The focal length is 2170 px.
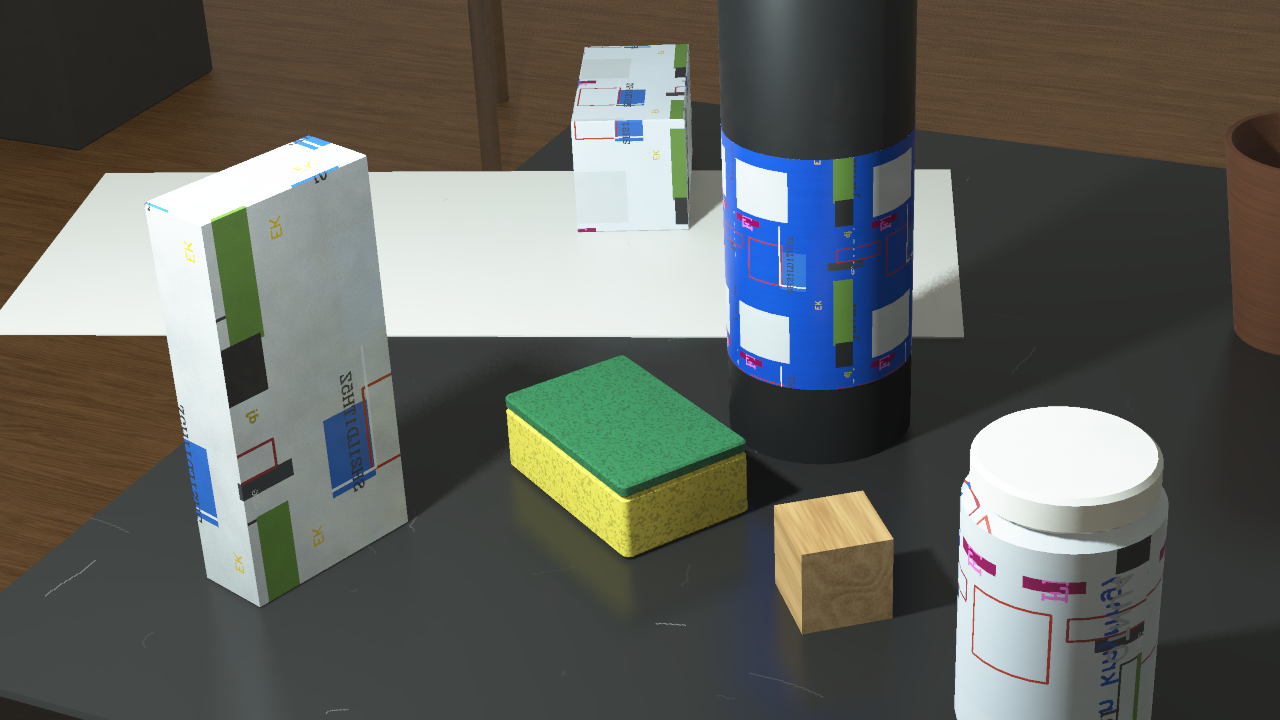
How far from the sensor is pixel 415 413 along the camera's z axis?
1078mm

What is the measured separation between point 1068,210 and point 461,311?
35.9 cm

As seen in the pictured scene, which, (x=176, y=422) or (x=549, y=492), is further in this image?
(x=176, y=422)

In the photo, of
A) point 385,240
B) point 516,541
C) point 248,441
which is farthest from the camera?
point 385,240

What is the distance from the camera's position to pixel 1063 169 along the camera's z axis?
1.306 meters

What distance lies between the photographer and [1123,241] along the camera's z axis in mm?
1215

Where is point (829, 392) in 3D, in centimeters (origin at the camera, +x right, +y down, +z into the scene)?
(8.8, 1.5, 100.0)

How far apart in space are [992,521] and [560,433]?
0.261 meters

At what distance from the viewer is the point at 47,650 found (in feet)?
2.998

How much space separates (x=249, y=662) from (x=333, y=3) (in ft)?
9.985

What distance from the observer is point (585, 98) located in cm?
125.3

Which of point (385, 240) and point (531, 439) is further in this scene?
point (385, 240)

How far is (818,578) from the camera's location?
0.888 meters

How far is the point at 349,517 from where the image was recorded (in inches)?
37.76

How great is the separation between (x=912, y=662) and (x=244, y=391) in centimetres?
29.5

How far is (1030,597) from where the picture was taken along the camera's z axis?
0.774 m

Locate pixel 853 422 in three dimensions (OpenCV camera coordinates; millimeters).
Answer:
(100, 29, 1010)
